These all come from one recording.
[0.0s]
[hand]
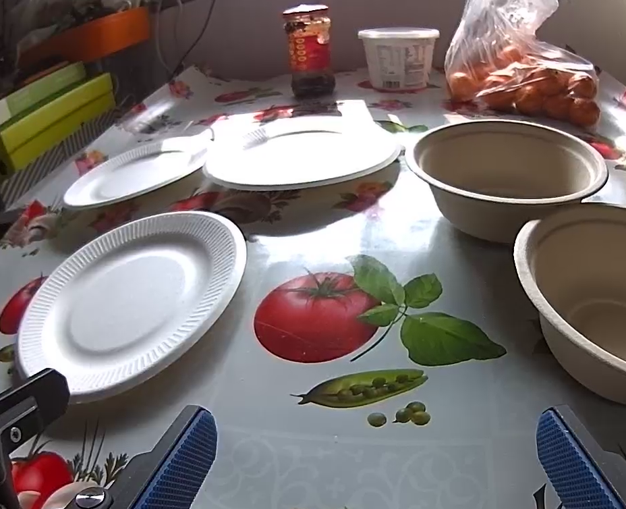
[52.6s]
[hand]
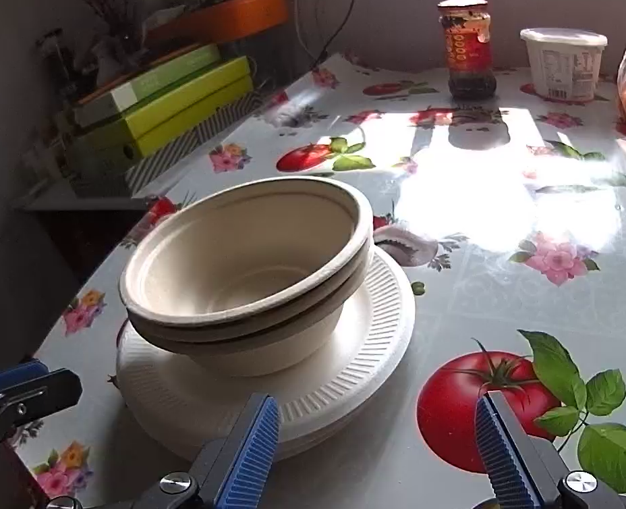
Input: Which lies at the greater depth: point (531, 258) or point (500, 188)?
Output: Point (500, 188).
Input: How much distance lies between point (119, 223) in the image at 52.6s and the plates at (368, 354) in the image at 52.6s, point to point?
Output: 920 mm.
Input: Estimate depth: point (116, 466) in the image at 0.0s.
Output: 159 mm.
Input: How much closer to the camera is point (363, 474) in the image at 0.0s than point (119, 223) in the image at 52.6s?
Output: 809 mm.
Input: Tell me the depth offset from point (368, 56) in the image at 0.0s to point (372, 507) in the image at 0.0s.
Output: -431 mm.
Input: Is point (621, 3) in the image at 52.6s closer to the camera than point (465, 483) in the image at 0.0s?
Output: Nope.
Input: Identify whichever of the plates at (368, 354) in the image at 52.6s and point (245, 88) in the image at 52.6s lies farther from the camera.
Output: Point (245, 88) in the image at 52.6s.
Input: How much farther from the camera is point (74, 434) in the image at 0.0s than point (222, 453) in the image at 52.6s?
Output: 92 mm.
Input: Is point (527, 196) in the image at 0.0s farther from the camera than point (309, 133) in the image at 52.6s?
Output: Nope.
